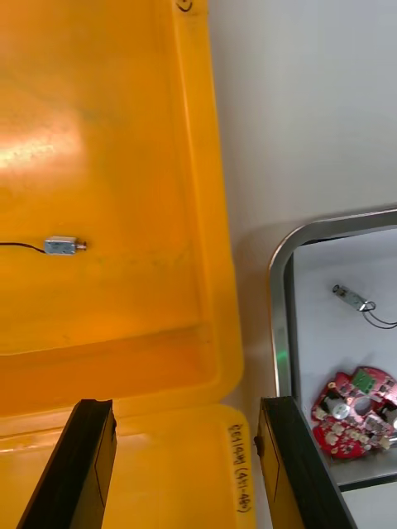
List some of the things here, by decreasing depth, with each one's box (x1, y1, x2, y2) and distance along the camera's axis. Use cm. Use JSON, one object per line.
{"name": "red circuit board", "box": [311, 367, 397, 459], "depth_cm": 28.7}
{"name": "metal tray", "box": [269, 207, 397, 490], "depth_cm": 28.5}
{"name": "small silver motor", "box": [332, 284, 371, 312], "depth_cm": 25.6}
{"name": "small silver motor", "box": [44, 236, 87, 255], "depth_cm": 22.4}
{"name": "yellow plastic bin", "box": [0, 0, 255, 529], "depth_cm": 21.8}

